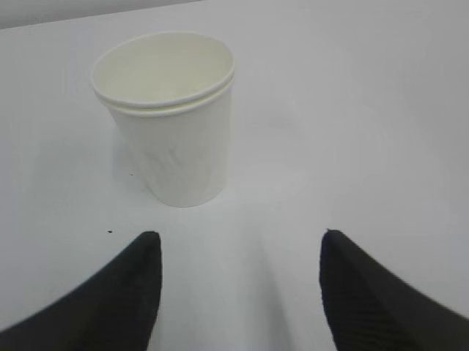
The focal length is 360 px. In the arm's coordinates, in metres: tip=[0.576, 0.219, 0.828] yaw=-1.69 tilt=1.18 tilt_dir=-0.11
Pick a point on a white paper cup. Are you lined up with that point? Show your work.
White paper cup: at (163, 83)
Going straight down, the gripper lands at: (243, 343)
Offset right in the image ~ -0.048 m
Offset up in the image ~ 0.131 m
Image right, in the arm's axes = (cos(yaw), sin(yaw)) = (cos(-1.69), sin(-1.69)) = (-0.119, -0.993)
Image up, in the arm's axes = (-sin(yaw), cos(yaw)) = (0.993, -0.119)
Move = offset right * image right + offset up * image up = -0.048 * (-0.119, -0.993) + 0.131 * (0.993, -0.119) = (0.136, 0.032) m
Target = tip + move = (0.576, 0.219) + (0.136, 0.032) = (0.712, 0.251) m
Distance to move = sqrt(0.136**2 + 0.032**2) = 0.140 m
Lined up (within 0.02 m)? 0.140 >= 0.02, so no
